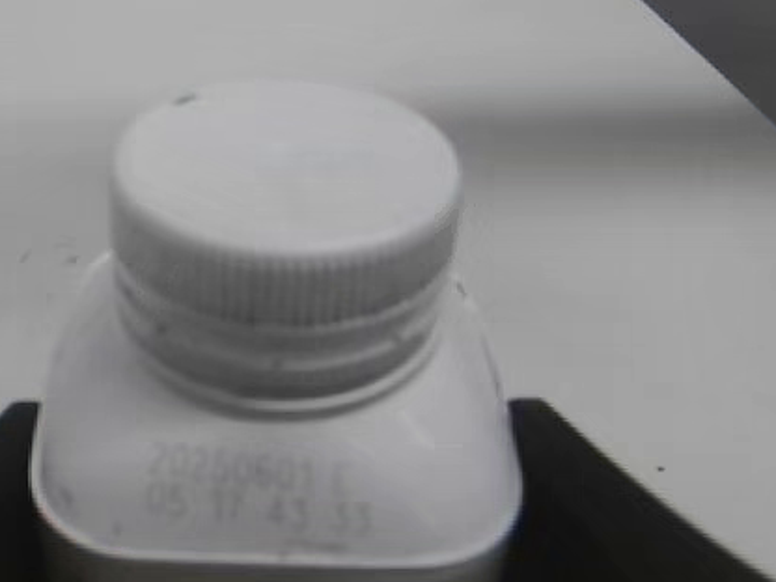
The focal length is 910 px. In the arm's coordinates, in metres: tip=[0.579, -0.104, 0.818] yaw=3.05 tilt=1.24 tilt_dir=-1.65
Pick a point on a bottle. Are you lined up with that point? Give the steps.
Bottle: at (278, 476)
Where the gripper would land if lowered straight down: (276, 473)
Error right in the picture ≈ 0.000 m
Error up in the picture ≈ -0.014 m
Picture right, in the arm's axes = (cos(yaw), sin(yaw)) = (cos(3.05), sin(3.05)) = (-0.996, 0.091)
Picture up, in the arm's axes = (-sin(yaw), cos(yaw)) = (-0.091, -0.996)
Move = error right × picture right + error up × picture up = 0.000 × (-0.996, 0.091) + (-0.014) × (-0.091, -0.996) = (0.001, 0.014) m
Goal = tip + move = (0.579, -0.104) + (0.001, 0.014) = (0.580, -0.090) m
Distance to move = √(0.001² + 0.014²) = 0.014 m
Lined up (within 0.02 m)? 0.014 < 0.02, so yes
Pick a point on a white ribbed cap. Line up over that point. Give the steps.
White ribbed cap: at (286, 209)
Where the gripper would land if lowered straight down: (276, 473)
Error right in the picture ≈ 0.002 m
Error up in the picture ≈ 0.002 m
Picture right, in the arm's axes = (cos(yaw), sin(yaw)) = (cos(3.05), sin(3.05)) = (-0.996, 0.091)
Picture up, in the arm's axes = (-sin(yaw), cos(yaw)) = (-0.091, -0.996)
Move = error right × picture right + error up × picture up = 0.002 × (-0.996, 0.091) + 0.002 × (-0.091, -0.996) = (-0.002, -0.002) m
Goal = tip + move = (0.579, -0.104) + (-0.002, -0.002) = (0.577, -0.106) m
Distance to move = √((-0.002)² + (-0.002)²) = 0.003 m
Lined up before moving (within 0.02 m)? 0.003 < 0.02, so yes
